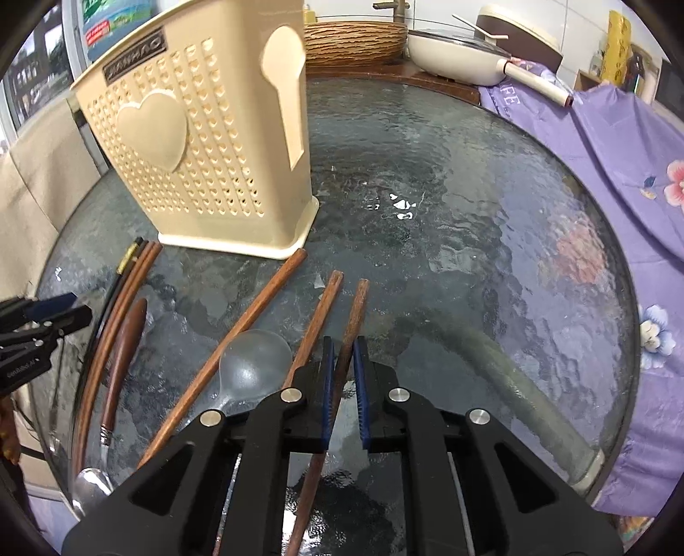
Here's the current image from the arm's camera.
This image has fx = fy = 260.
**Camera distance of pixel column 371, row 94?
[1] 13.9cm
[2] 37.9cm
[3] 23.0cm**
2

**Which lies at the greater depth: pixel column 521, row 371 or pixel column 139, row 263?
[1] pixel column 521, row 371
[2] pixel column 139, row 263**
2

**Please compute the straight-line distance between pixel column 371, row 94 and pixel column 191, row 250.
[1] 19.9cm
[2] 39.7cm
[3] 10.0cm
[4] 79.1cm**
2

